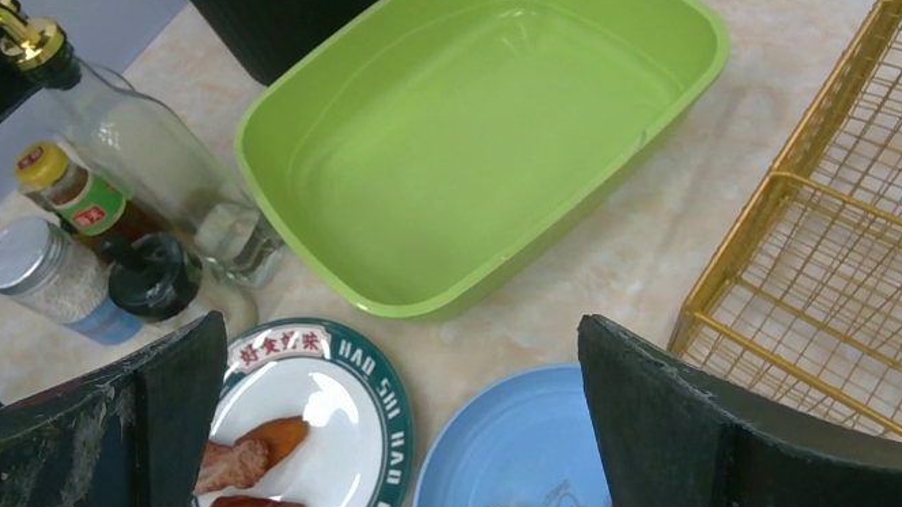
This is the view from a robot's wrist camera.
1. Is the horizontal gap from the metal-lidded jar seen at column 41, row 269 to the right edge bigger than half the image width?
yes
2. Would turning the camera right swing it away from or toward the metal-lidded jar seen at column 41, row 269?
away from
